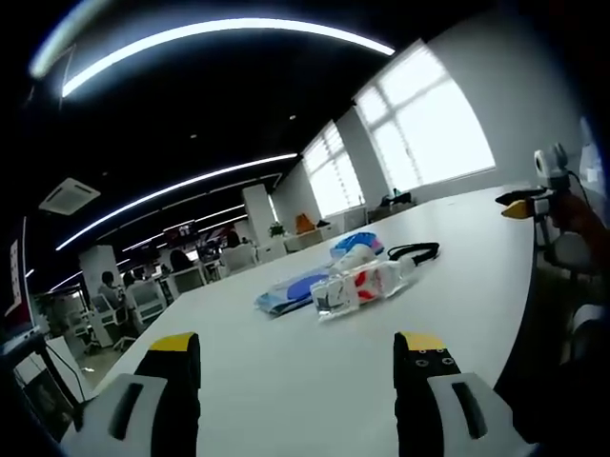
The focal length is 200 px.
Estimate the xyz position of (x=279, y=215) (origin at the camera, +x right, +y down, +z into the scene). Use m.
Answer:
(-0.677, -0.786, 6.177)

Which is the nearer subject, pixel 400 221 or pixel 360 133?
pixel 400 221

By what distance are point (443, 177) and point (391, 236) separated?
6.961 ft

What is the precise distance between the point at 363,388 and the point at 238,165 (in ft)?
15.852

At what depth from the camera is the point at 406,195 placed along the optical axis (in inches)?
94.96

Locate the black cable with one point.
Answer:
(412, 251)

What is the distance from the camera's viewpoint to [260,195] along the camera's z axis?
580.6 centimetres

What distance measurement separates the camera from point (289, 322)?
33.4cm

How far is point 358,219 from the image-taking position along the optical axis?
3.100 metres

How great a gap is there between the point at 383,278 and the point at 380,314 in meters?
0.059

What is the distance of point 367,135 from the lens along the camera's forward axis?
3085 mm

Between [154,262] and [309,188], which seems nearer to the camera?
[154,262]

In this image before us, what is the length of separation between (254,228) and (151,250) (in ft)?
9.514

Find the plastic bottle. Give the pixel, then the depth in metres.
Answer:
(360,287), 0.287 metres

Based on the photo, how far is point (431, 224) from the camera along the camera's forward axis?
707mm

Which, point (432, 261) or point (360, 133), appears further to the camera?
point (360, 133)

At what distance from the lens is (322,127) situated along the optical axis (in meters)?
4.208

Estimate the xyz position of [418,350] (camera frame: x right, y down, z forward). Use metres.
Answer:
(0.056, 0.053, 0.075)

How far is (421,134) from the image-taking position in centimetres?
210.0

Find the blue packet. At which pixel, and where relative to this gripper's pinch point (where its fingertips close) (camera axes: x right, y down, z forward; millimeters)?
[291, 288], offset (-22, 60, 335)
